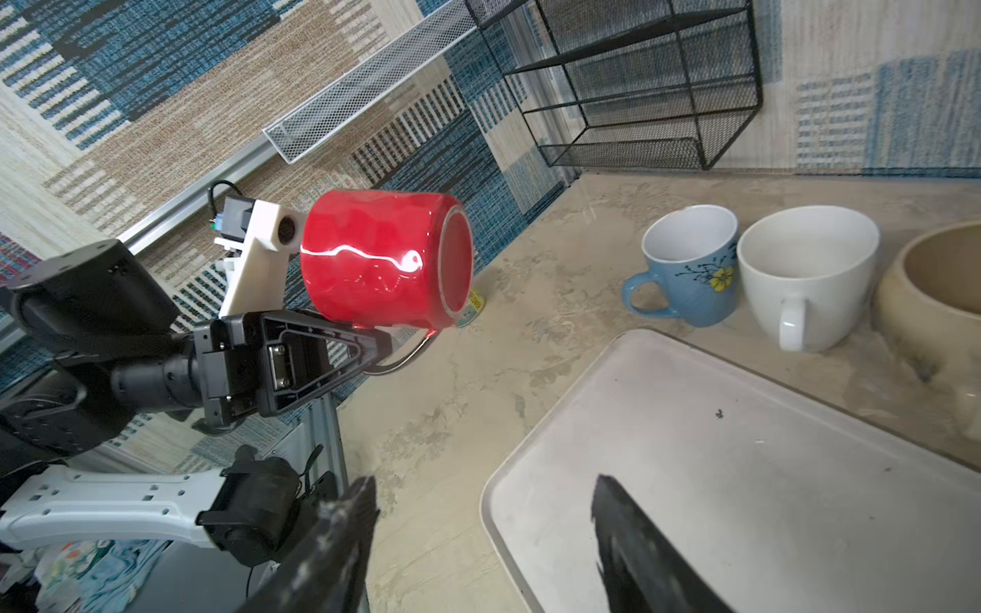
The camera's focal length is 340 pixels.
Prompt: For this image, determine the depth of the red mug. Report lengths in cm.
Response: Its depth is about 20.5 cm.

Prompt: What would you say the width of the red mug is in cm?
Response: 10.9 cm or so.

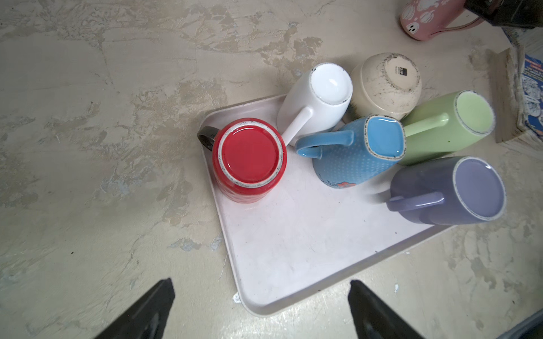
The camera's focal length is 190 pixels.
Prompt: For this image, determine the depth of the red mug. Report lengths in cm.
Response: Its depth is about 19.0 cm.

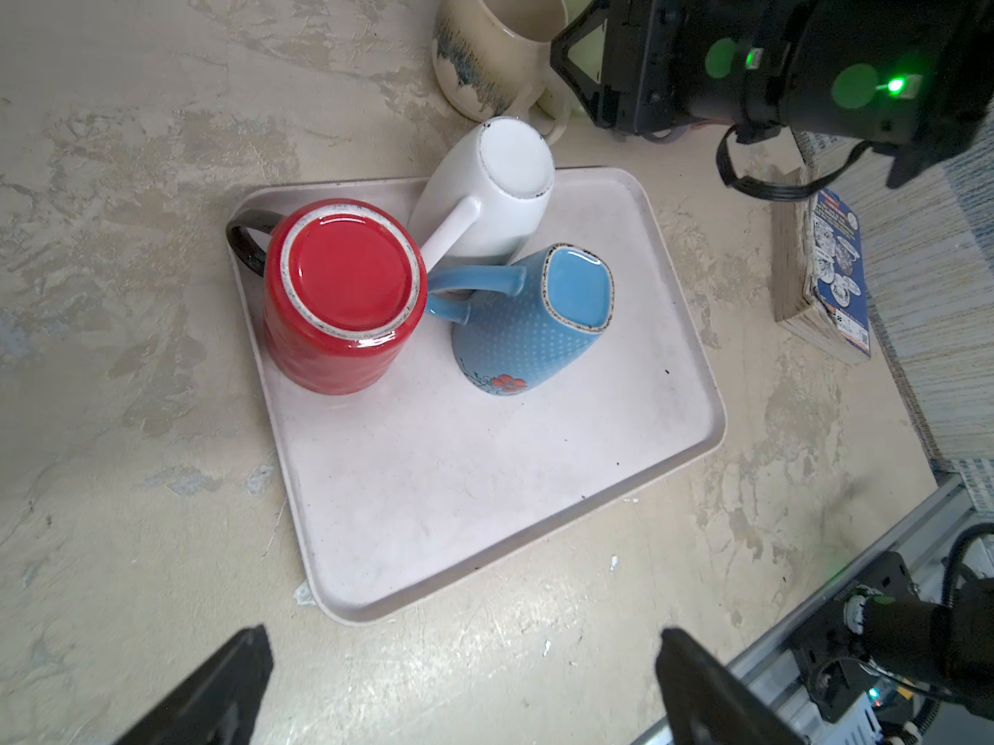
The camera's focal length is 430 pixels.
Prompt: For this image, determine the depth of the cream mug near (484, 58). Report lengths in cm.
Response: Its depth is about 33.4 cm.

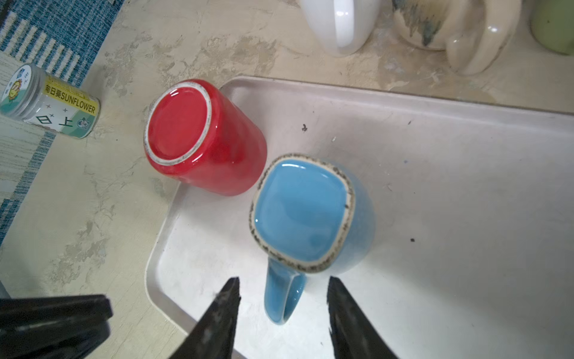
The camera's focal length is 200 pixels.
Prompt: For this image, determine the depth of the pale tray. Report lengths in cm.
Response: Its depth is about 16.6 cm.

